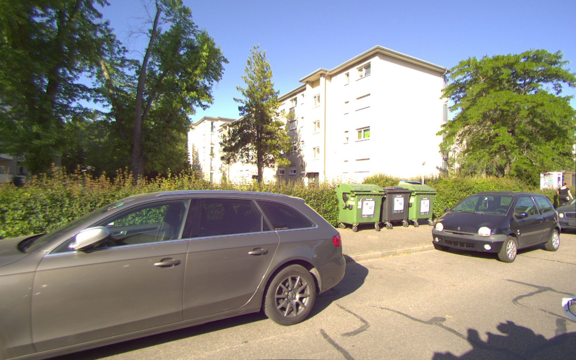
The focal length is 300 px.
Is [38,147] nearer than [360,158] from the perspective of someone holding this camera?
Yes

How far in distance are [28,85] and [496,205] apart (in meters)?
18.8

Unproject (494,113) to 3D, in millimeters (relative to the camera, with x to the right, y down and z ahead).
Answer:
(15450, -4968, 22307)

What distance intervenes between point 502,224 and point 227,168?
51.7 m

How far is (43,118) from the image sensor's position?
14.4 metres

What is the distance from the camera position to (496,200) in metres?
6.86

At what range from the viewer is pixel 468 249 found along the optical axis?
7.10 meters

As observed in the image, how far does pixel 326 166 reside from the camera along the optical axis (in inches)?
1170

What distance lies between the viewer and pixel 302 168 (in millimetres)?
33844

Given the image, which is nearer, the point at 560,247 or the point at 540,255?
the point at 540,255

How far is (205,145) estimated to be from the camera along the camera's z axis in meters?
62.8

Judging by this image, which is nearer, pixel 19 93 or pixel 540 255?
pixel 540 255

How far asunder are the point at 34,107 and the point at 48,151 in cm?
253

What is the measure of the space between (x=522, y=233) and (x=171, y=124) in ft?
63.6

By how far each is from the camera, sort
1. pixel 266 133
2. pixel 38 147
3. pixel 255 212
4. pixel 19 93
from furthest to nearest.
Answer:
pixel 266 133, pixel 19 93, pixel 38 147, pixel 255 212

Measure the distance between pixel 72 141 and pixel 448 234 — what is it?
15869 millimetres

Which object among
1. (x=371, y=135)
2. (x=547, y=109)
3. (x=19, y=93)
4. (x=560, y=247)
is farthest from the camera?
(x=371, y=135)

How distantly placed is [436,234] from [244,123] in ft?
80.8

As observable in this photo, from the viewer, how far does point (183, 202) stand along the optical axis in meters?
2.96

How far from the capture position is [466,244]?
6.44m

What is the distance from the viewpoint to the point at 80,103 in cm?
1540

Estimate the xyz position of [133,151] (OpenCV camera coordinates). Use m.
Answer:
(-10.06, -1.92, 18.97)

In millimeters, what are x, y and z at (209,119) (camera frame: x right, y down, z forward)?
(-17283, -12863, 63450)
